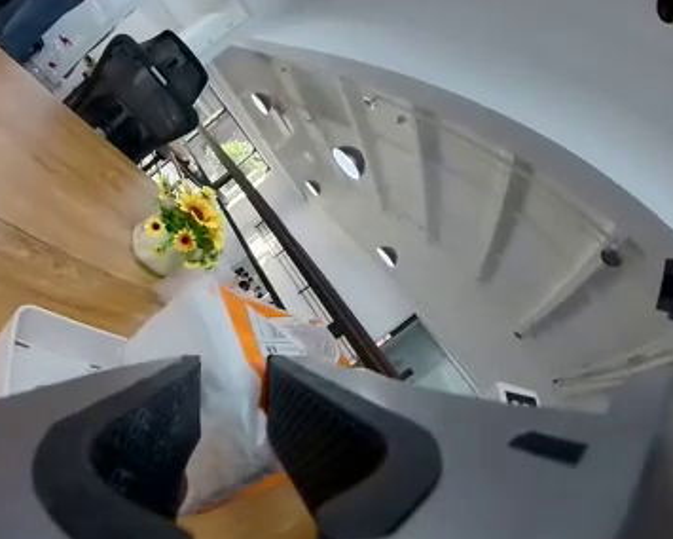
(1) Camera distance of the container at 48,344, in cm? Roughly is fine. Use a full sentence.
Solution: The z-distance from the camera to the container at 48,344 is 16 cm.
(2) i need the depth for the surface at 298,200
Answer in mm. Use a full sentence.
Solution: The estimated depth of the surface at 298,200 from the camera is 7344 mm.
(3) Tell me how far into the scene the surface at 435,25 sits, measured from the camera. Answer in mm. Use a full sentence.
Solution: The surface at 435,25 lies at roughly 1695 mm from the camera.
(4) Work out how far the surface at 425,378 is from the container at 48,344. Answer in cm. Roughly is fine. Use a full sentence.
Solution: Measured in 3D, the distance from the surface at 425,378 to the container at 48,344 is 775 cm.
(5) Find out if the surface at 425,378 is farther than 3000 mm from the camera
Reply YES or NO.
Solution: YES.
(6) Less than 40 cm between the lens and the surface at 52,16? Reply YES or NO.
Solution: NO.
